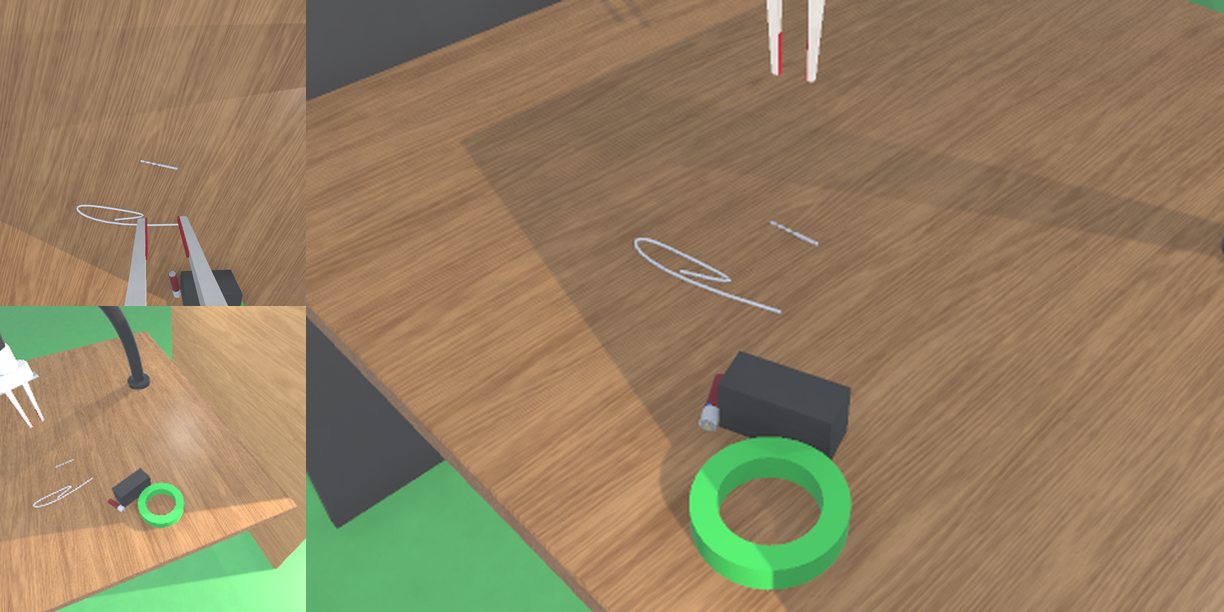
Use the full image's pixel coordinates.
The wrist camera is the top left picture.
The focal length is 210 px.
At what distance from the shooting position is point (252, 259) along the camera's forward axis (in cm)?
39.2

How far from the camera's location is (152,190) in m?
0.344

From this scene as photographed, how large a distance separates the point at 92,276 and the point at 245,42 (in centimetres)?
45.2

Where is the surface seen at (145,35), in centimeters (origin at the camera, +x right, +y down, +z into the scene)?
(-1.0, -15.3, 27.9)

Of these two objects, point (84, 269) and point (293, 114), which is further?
point (84, 269)

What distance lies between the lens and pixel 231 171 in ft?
1.115

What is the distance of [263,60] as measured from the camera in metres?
0.294

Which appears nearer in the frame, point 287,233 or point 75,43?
point 75,43

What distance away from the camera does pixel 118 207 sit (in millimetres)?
350

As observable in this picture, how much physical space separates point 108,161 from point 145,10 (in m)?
0.210

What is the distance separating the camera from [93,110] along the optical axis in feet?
0.997

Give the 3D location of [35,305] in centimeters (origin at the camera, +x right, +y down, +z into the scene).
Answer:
(-22.1, 28.7, 40.2)

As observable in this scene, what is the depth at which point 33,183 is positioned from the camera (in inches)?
13.06

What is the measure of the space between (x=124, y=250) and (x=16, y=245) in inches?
7.21

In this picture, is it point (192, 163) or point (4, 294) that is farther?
point (4, 294)

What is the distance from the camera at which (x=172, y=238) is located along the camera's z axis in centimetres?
37.2

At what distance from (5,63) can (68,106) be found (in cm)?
9.5
